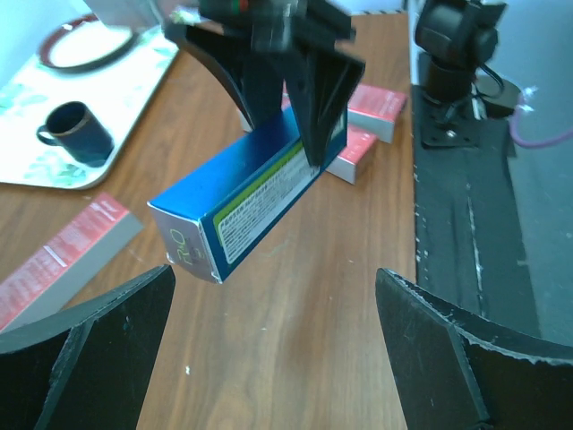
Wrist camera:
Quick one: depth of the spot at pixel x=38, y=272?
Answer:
~15.6 inches.
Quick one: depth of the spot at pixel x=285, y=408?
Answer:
~12.9 inches.
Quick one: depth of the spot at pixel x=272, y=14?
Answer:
~6.5 inches.
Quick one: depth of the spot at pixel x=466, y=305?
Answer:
~13.8 inches.
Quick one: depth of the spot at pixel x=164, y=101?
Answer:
~23.3 inches.
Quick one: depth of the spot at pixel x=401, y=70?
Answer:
~21.8 inches.
